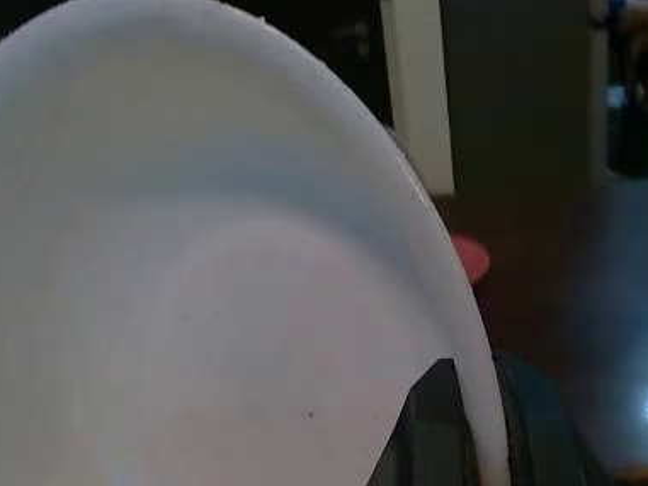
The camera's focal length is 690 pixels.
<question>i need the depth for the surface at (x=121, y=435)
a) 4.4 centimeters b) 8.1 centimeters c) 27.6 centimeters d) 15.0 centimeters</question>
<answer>d)</answer>
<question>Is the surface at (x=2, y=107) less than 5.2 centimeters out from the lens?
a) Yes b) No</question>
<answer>b)</answer>
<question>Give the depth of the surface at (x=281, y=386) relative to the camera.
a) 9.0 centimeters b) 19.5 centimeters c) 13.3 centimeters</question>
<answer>c)</answer>
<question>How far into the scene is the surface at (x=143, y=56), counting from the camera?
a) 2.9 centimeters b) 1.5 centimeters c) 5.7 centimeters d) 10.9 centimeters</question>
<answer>d)</answer>
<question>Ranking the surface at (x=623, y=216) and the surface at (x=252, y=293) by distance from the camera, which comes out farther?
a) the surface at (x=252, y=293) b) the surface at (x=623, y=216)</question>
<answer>b)</answer>
